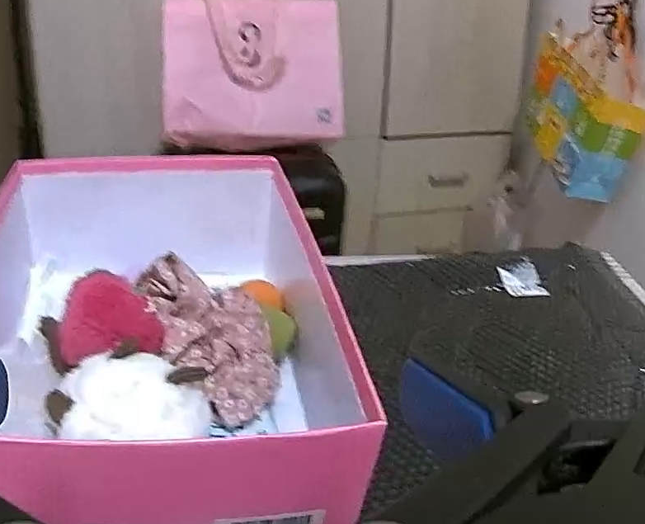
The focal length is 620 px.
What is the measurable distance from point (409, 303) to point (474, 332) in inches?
2.45

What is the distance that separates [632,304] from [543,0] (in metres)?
0.928

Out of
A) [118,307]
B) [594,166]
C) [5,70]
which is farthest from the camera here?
[5,70]

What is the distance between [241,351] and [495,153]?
3.899 ft

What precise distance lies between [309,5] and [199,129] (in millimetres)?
302

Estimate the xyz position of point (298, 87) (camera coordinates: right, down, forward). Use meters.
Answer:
(-0.037, -0.303, 1.050)

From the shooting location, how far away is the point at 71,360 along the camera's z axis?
31.4cm

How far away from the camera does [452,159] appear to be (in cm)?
138.8

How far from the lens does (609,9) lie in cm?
94.1

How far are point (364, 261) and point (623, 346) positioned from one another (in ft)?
0.830

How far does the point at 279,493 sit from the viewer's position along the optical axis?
9.74 inches

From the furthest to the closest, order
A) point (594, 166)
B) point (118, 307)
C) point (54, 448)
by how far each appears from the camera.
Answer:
point (594, 166) > point (118, 307) > point (54, 448)

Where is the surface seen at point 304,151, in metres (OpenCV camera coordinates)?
(-0.031, -0.206, 1.143)

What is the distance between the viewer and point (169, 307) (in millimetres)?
366

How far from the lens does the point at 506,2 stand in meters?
1.225

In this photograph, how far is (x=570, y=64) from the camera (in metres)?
0.998

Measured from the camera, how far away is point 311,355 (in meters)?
0.370

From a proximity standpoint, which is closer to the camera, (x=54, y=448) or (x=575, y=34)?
(x=54, y=448)

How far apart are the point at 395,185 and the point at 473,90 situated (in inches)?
10.96

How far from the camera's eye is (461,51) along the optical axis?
1.257 metres

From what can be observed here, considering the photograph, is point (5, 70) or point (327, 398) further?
point (5, 70)

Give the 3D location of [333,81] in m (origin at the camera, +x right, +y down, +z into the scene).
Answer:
(0.026, -0.317, 1.063)

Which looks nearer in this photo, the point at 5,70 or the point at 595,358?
the point at 595,358
